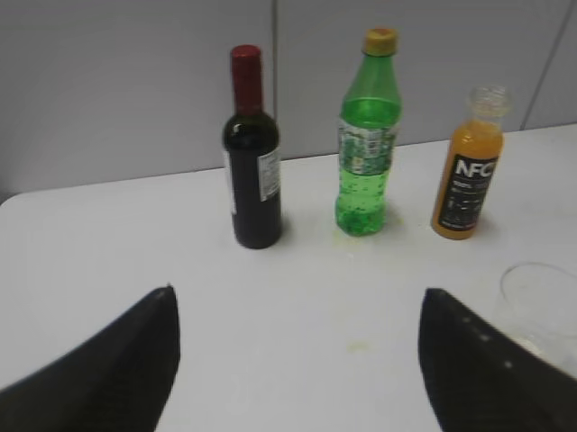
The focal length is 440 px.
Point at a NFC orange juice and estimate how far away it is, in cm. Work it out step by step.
Pixel: (469, 172)
Opposite edges: (445, 237), (496, 86)
Size in the image = sqrt((496 - 445)**2 + (237 - 86)**2) = 159 px
Physical size ~ 18.7 cm
Depth = focal length * physical size / size in the image = 440 * 18.7 / 159 = 51.7 cm
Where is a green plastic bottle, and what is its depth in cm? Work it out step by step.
Pixel: (369, 153)
Opposite edges: (338, 127), (396, 136)
Size in the image = sqrt((396 - 338)**2 + (136 - 127)**2) = 59 px
Physical size ~ 6.1 cm
Depth = focal length * physical size / size in the image = 440 * 6.1 / 59 = 45.5 cm
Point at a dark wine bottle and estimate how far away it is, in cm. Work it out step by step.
Pixel: (253, 172)
Opposite edges: (224, 147), (278, 145)
Size in the image = sqrt((278 - 224)**2 + (147 - 145)**2) = 54 px
Physical size ~ 5.5 cm
Depth = focal length * physical size / size in the image = 440 * 5.5 / 54 = 44.8 cm
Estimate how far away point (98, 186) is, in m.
0.657
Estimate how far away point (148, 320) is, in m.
0.099
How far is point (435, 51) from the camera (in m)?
0.627
